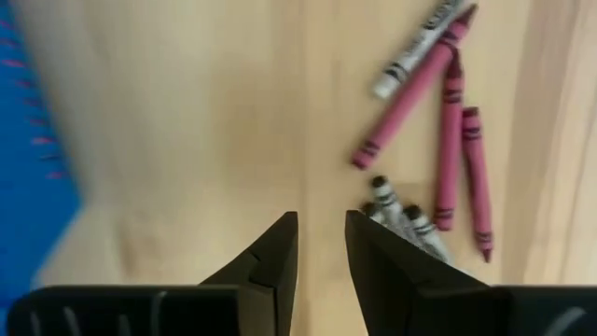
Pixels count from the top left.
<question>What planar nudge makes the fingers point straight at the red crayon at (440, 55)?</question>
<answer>0.055 m right and 0.056 m up should do it.</answer>
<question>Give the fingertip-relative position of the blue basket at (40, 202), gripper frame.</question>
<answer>0.104 m left, 0.007 m up and 0.002 m forward to reach the blue basket.</answer>
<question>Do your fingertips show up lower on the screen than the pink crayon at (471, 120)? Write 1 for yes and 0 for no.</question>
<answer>1.</answer>
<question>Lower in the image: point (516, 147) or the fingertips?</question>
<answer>In the image, the fingertips appear lower than point (516, 147).</answer>
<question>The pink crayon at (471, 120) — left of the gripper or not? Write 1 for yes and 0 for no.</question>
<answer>0</answer>
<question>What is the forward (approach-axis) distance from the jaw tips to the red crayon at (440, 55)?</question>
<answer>0.052 m.</answer>
